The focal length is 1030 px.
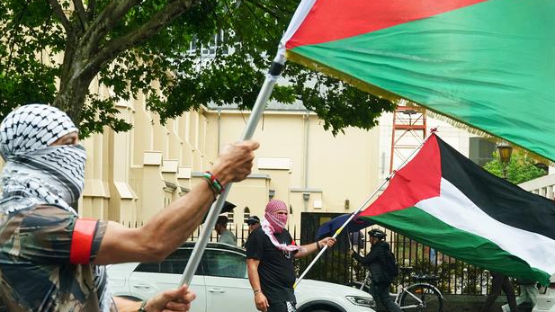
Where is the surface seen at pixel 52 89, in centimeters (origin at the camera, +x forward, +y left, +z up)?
(1882, 412, 122)

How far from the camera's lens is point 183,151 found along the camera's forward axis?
6156 centimetres

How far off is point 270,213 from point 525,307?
32.7ft

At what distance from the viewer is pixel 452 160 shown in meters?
11.1

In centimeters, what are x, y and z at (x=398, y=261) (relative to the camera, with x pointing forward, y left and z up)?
(2229, -263, -228)

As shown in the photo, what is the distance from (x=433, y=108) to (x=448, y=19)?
0.41 m

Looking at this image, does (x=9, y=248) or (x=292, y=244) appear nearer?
(x=9, y=248)

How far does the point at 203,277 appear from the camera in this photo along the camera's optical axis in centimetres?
1430

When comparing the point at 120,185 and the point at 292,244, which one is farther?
the point at 120,185

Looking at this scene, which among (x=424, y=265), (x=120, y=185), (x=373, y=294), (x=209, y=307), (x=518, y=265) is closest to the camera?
(x=518, y=265)

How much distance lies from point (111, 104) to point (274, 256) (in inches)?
458

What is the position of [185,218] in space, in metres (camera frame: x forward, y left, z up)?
(3.21, 0.29, -0.20)

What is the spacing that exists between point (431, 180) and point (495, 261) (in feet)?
5.45

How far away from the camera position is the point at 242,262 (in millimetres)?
14469

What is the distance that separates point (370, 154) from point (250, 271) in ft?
185

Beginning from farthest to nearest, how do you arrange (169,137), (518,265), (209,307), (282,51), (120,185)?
(169,137), (120,185), (209,307), (518,265), (282,51)

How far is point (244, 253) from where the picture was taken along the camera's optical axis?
47.7 feet

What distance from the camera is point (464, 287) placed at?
2168cm

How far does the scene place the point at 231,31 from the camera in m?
19.8

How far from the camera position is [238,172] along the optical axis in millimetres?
3414

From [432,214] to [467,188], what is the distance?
0.68 meters

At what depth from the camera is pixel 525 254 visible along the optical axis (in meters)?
9.37

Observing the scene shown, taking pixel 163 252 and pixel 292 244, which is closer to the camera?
pixel 163 252
